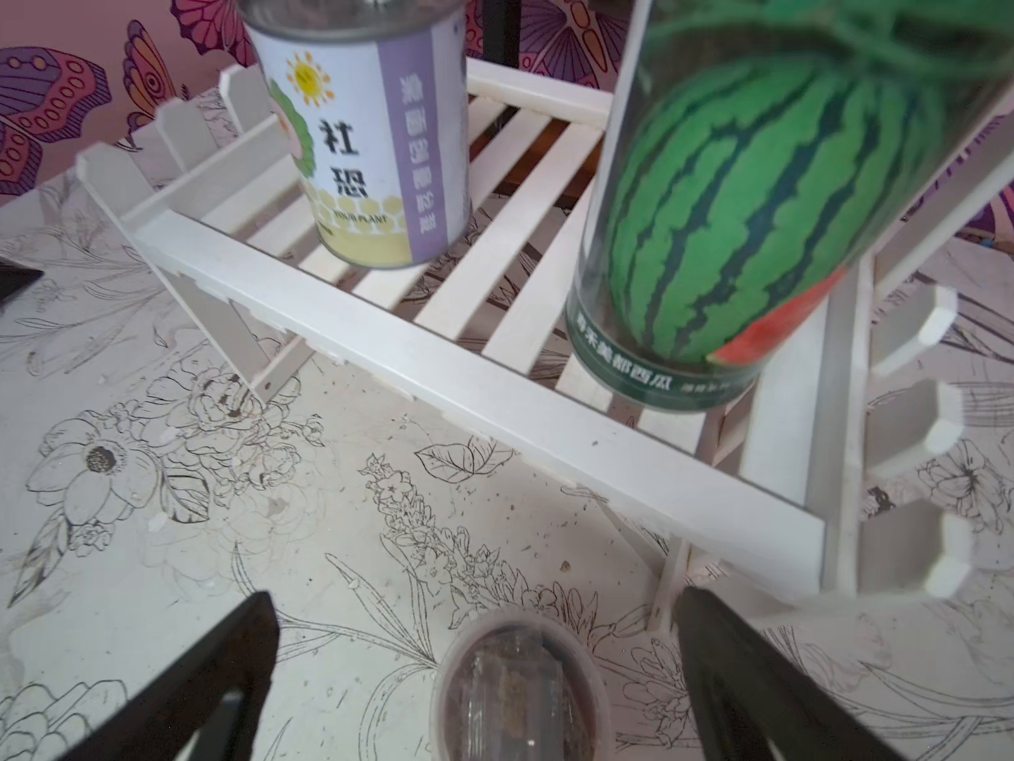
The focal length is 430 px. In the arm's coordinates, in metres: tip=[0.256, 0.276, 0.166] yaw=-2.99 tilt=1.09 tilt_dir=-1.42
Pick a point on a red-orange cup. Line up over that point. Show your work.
Red-orange cup: at (517, 685)
Going straight down, the gripper lands at: (483, 658)
Offset right in the picture ≈ 0.013 m
Offset up in the picture ≈ -0.008 m
Picture right, in the arm's axes = (cos(yaw), sin(yaw)) = (cos(-2.99), sin(-2.99)) = (-0.989, -0.151)
Picture up, in the arm's axes = (-sin(yaw), cos(yaw)) = (0.151, -0.989)
Move = offset right × picture right + offset up × picture up = 0.013 × (-0.989, -0.151) + (-0.008) × (0.151, -0.989) = (-0.014, 0.006) m
New position = tip + move = (0.256, 0.276) + (-0.014, 0.006) = (0.242, 0.282) m
Distance to move = √((-0.014)² + 0.006²) = 0.015 m
Lined up to begin with (within 0.02 m)? 0.015 < 0.02, so yes
